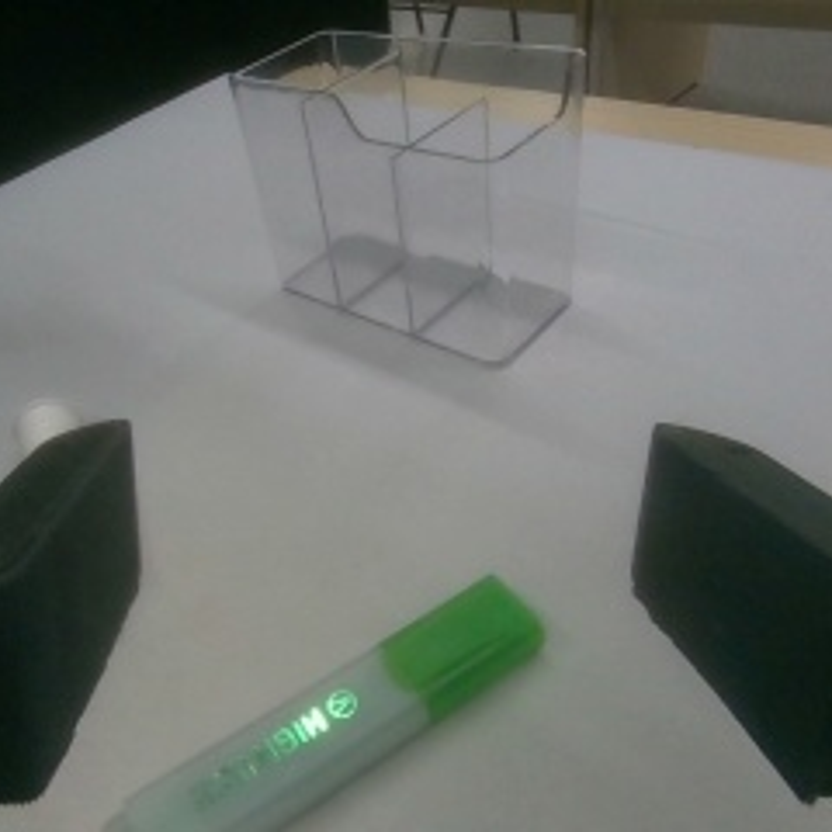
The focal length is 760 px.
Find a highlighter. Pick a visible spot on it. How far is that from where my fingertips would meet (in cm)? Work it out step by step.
Where the fingertips would meet: pixel (377, 460), depth ≈ 11.2 cm
Highlighter: pixel (348, 719), depth ≈ 18.7 cm
Ahead = object depth − fingertip depth = 18.7 − 11.2 = 7.5 cm
Right of the fingertips ≈ -0.1 cm
Down from the fingertips ≈ 6.9 cm
Total distance = √(ahead² + right² + down²) = √(7.5² + (-0.1)² + 6.9²) = 10.2 cm
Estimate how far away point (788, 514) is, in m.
0.074
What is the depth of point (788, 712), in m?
0.073
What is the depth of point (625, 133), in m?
0.477
